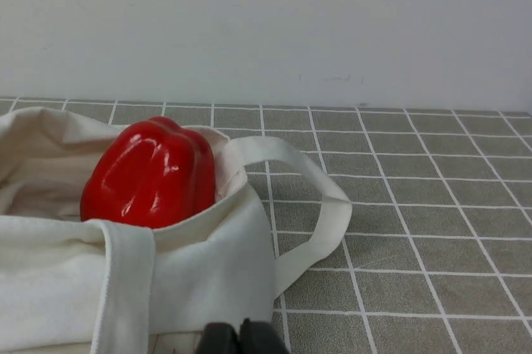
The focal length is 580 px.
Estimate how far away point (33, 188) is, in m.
0.368
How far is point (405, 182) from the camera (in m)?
0.482
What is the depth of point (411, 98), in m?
0.584
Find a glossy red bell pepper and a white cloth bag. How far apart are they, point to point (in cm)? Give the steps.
Glossy red bell pepper: pixel (150, 175), depth ≈ 32.5 cm
White cloth bag: pixel (23, 275), depth ≈ 24.7 cm
Difference in the image plane ≈ 6.7 cm
Depth difference = 32.5 − 24.7 = 7.8 cm
Straight-line distance = √(difference in the image plane² + depth difference²) = √(6.7² + 7.8²) = 10.3 cm
